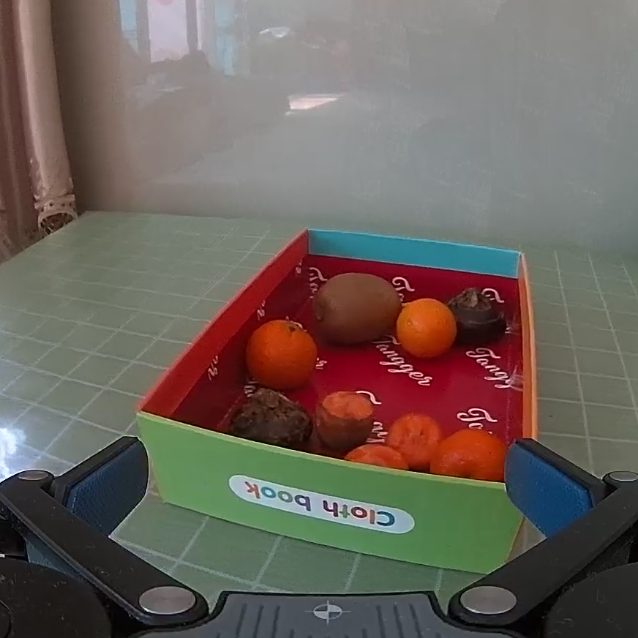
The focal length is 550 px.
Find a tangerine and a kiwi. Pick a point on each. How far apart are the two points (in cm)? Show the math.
Tangerine: at (282, 352), depth ~ 30.8 cm
Kiwi: at (355, 309), depth ~ 35.0 cm
Difference in the image plane ~ 5.0 cm
Depth difference = 35.0 - 30.8 = 4.2 cm
Distance = sqrt(difference in the image plane**2 + depth difference**2) = sqrt(5.0**2 + 4.2**2) = 6.5 cm
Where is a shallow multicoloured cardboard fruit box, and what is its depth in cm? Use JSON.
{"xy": [411, 516], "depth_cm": 19.8}
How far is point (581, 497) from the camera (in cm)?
9.5
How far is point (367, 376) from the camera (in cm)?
33.8
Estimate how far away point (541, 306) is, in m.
0.421
